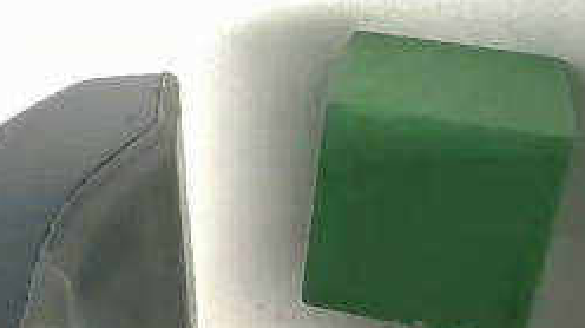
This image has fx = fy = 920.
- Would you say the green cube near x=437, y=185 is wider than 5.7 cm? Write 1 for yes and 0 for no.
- 0
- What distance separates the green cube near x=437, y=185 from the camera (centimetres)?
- 15.1 cm.
